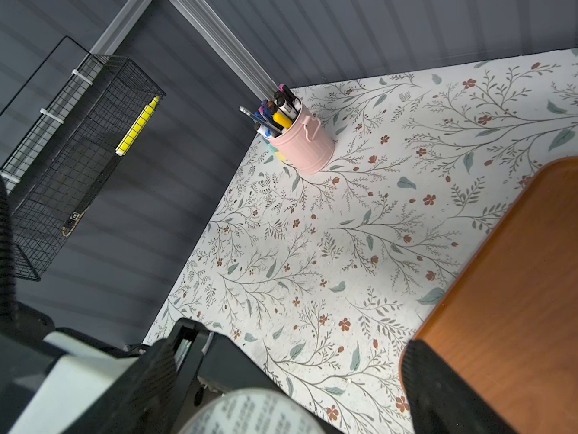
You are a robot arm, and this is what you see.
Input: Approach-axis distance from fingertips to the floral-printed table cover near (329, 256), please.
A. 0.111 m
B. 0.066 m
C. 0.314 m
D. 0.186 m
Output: C. 0.314 m
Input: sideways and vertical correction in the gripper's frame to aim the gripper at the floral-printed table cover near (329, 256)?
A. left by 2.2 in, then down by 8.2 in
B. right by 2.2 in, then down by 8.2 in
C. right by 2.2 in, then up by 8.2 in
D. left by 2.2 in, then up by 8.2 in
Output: B. right by 2.2 in, then down by 8.2 in
